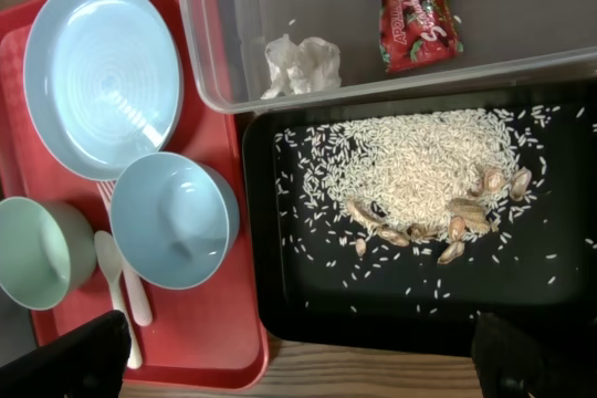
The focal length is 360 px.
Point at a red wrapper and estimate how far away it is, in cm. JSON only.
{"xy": [420, 42], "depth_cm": 25.7}
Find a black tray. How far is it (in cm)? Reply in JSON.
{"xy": [589, 315], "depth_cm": 26.3}
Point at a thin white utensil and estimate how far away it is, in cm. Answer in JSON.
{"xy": [143, 315], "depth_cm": 37.9}
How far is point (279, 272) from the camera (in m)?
0.326
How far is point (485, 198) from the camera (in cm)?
26.9
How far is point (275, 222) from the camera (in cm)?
32.1
